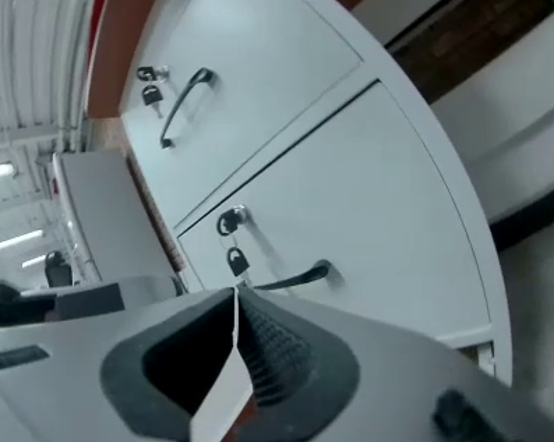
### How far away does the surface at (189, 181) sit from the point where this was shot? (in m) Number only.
0.224

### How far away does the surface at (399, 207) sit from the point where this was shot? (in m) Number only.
0.121

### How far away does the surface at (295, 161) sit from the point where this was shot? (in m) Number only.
0.146

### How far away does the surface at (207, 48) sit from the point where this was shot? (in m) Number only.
0.144

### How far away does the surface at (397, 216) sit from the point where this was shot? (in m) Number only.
0.124

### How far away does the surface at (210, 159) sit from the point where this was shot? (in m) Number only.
0.192

